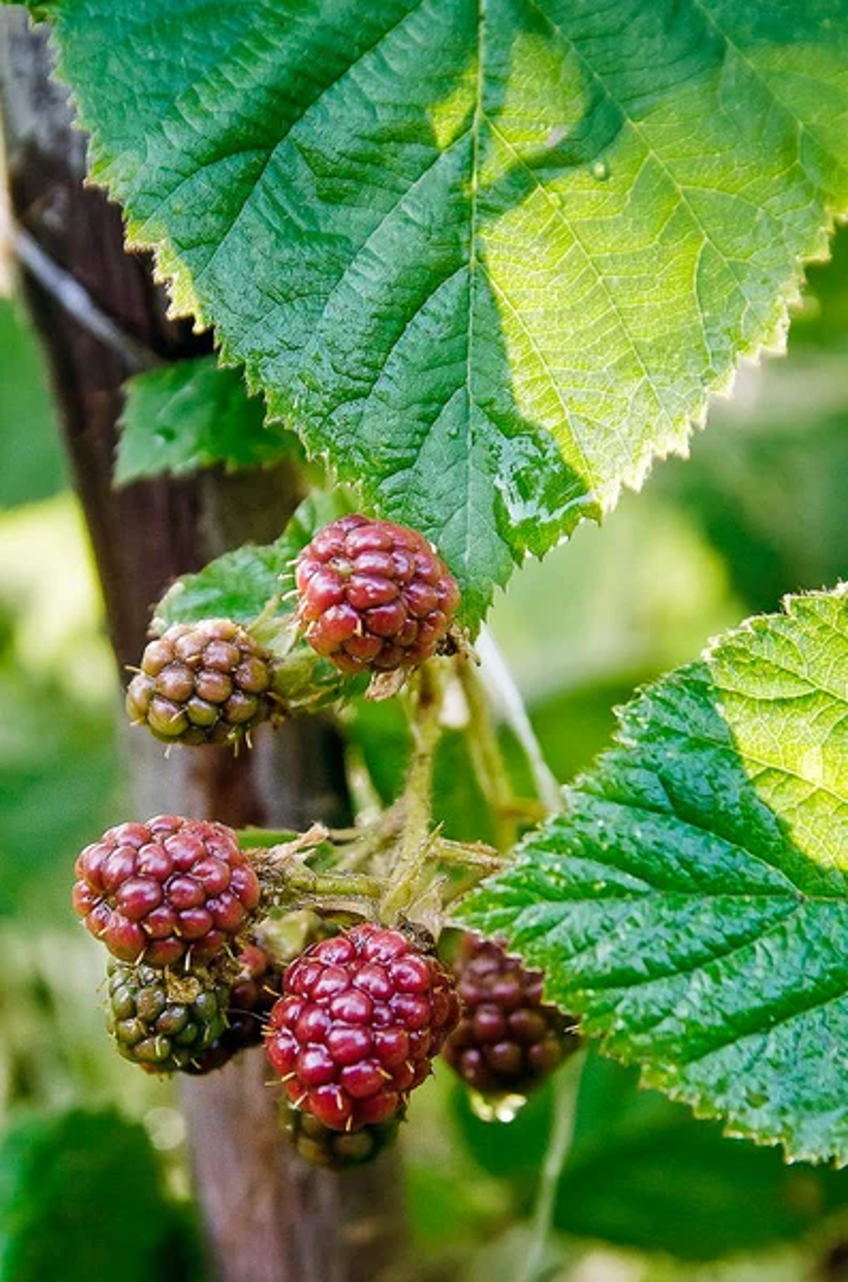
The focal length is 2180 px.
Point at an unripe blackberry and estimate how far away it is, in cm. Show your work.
Position in the image: (359, 1026)
Endpoints: (312, 1114), (409, 939)
Size in the image = √((409 − 312)² + (1114 − 939)²) = 200 px
Physical size ≈ 1.8 cm
Distance from the camera = focal length × physical size ÷ size in the image = 2180 × 1.8 ÷ 200 = 19.6 cm
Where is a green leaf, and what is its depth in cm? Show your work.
Position in the image: (268, 603)
Endpoints: (244, 545), (310, 710)
Size in the image = √((310 − 244)² + (710 − 545)²) = 178 px
Physical size ≈ 1.9 cm
Distance from the camera = focal length × physical size ÷ size in the image = 2180 × 1.9 ÷ 178 = 23.3 cm
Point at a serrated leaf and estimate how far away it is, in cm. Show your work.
Position in the image: (193, 424)
Endpoints: (120, 421), (295, 439)
Size in the image = √((295 − 120)² + (439 − 421)²) = 176 px
Physical size ≈ 2.0 cm
Distance from the camera = focal length × physical size ÷ size in the image = 2180 × 2.0 ÷ 176 = 24.8 cm
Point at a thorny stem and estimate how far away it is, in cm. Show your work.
Position in the image: (417, 795)
Endpoints: (391, 921), (434, 665)
Size in the image = √((434 − 391)² + (921 − 665)²) = 260 px
Physical size ≈ 2.6 cm
Distance from the camera = focal length × physical size ÷ size in the image = 2180 × 2.6 ÷ 260 = 21.8 cm
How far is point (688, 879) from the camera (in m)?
0.202
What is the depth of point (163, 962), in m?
0.193
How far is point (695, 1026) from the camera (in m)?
0.198
